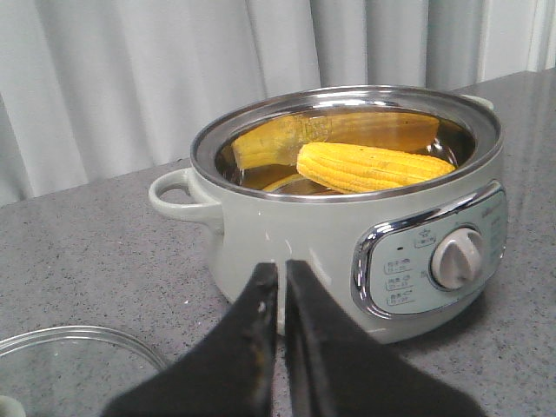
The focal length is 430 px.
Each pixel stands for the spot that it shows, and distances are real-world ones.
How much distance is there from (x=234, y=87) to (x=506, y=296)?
0.468m

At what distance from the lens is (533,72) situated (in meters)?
0.896

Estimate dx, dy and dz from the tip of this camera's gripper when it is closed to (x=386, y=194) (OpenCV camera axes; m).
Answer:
(0.063, -0.031, 0.134)

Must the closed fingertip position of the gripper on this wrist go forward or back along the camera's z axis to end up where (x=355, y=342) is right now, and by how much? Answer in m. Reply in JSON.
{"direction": "back", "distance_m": 0.044}

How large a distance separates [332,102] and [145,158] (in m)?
0.368

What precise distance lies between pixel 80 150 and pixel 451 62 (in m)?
0.684

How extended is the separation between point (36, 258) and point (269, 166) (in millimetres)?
296

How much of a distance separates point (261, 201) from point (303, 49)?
478mm

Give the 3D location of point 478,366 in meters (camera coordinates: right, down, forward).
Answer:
(0.142, 0.125, 0.308)

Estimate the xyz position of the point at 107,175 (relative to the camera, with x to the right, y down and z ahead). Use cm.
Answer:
(-27.0, -2.4, 67.7)

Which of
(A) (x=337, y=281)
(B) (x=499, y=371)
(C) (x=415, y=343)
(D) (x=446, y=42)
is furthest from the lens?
(D) (x=446, y=42)

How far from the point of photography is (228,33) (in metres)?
0.626

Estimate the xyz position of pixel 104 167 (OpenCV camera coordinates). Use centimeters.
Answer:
(-27.1, -3.7, 67.0)

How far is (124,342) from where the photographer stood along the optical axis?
36.4 centimetres

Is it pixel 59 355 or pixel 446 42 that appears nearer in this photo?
pixel 59 355

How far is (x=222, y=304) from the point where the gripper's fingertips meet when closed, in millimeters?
290

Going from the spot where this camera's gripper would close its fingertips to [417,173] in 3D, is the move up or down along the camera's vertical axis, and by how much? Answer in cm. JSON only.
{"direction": "up", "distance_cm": 4.8}

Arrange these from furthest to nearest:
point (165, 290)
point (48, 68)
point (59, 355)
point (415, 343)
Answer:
point (48, 68), point (165, 290), point (59, 355), point (415, 343)

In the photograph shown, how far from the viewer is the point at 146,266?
0.457m

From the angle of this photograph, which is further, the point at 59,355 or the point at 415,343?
the point at 59,355

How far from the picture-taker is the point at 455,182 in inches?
10.22

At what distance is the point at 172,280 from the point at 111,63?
357 millimetres

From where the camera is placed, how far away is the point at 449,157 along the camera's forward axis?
37.2 centimetres

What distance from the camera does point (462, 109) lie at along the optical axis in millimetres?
375

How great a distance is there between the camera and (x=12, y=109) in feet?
1.920

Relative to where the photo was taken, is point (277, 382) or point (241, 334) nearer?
point (241, 334)

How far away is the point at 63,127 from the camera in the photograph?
2.005ft
